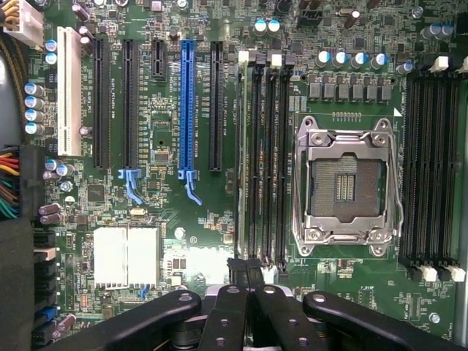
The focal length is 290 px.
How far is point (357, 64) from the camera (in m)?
0.205
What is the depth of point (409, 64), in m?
0.203
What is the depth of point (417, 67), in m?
0.202
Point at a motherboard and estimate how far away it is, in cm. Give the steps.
Location: (285, 134)
Opposite edges: (40, 170), (462, 170)
Size in the image = 462 − 40 = 422 px
True size ≈ 31.0 cm
Distance from the camera = focal length × true size ÷ size in the image = 290 × 31.0 ÷ 422 = 21.3 cm
